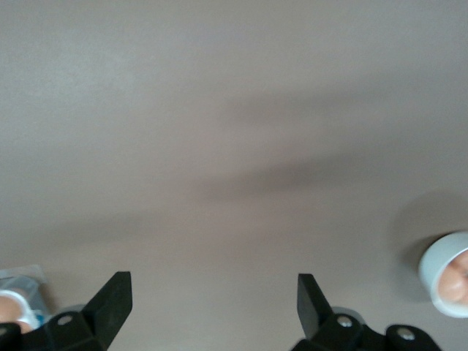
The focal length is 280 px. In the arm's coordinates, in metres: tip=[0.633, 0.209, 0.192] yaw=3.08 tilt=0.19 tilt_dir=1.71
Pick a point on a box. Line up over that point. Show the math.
Box: at (18, 292)
Spot straight below the gripper: (218, 178)
Gap right in the picture ≈ -0.259 m
Gap up in the picture ≈ -0.137 m
Picture right, in the arm's axes = (cos(yaw), sin(yaw)) = (cos(3.08), sin(3.08)) = (-0.998, 0.062)
Picture up, in the arm's axes = (-sin(yaw), cos(yaw)) = (-0.062, -0.998)
Move = gap right × picture right + gap up × picture up = -0.259 × (-0.998, 0.062) + (-0.137) × (-0.062, -0.998) = (0.267, 0.121) m
New position = tip + move = (0.633, 0.209) + (0.267, 0.121) = (0.900, 0.330) m
Length of the move = √(0.267² + 0.121²) = 0.293 m
Lined up already (within 0.02 m)? 0.293 ≥ 0.02, so no
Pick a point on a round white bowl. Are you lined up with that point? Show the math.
Round white bowl: at (447, 274)
Spot straight below the gripper: (218, 178)
Gap right in the picture ≈ 0.295 m
Gap up in the picture ≈ -0.128 m
Picture right, in the arm's axes = (cos(yaw), sin(yaw)) = (cos(3.08), sin(3.08)) = (-0.998, 0.062)
Picture up, in the arm's axes = (-sin(yaw), cos(yaw)) = (-0.062, -0.998)
Move = gap right × picture right + gap up × picture up = 0.295 × (-0.998, 0.062) + (-0.128) × (-0.062, -0.998) = (-0.286, 0.146) m
New position = tip + move = (0.633, 0.209) + (-0.286, 0.146) = (0.347, 0.355) m
Length of the move = √((-0.286)² + 0.146²) = 0.321 m
Lined up (within 0.02 m)? 0.321 ≥ 0.02, so no
